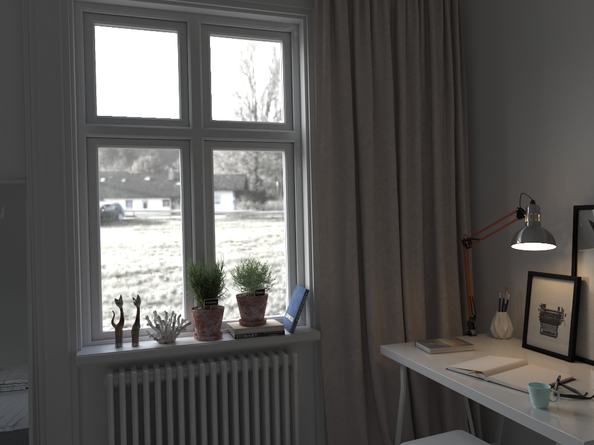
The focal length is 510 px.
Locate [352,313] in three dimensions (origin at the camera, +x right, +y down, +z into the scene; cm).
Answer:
(26, 44, 245)

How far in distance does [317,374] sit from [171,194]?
3.70 ft

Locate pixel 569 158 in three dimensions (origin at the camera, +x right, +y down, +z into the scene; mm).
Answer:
(1139, -261, 2152)

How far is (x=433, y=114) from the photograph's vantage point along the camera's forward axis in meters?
2.61

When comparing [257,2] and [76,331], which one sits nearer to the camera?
[76,331]

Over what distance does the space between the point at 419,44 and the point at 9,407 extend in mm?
2467

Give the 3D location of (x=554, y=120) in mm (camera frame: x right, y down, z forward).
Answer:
(1111, -434, 2221)

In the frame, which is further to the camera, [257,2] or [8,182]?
[257,2]

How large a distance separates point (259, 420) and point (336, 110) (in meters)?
1.49

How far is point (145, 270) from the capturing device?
2.40 metres

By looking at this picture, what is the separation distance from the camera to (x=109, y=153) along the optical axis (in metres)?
2.35

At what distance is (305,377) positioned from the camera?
2530mm

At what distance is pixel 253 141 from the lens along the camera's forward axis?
2.55 metres

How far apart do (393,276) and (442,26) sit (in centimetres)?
132

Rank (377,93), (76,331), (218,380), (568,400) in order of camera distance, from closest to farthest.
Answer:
(568,400)
(76,331)
(218,380)
(377,93)

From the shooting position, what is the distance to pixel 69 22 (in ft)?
7.18

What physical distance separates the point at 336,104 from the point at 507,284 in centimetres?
122

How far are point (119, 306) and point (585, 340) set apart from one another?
1.92m

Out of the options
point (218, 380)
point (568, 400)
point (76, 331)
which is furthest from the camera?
point (218, 380)

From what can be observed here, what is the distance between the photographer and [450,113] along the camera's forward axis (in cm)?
267

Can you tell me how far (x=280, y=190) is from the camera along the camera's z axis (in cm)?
262

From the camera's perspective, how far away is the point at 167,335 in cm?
228
